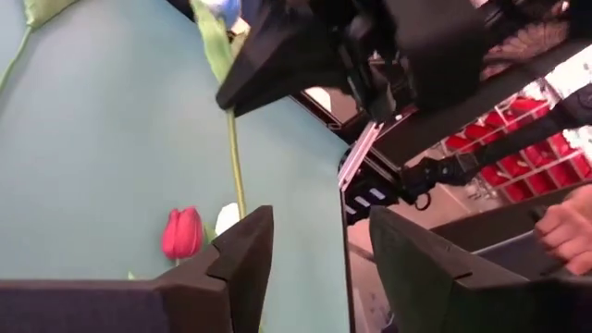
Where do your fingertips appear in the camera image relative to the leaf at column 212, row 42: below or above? below
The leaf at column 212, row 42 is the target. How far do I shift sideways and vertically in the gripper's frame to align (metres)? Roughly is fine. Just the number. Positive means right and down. -0.06, -0.07
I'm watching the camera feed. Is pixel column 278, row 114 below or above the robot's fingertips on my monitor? above
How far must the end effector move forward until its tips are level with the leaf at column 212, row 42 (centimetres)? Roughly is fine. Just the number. 10
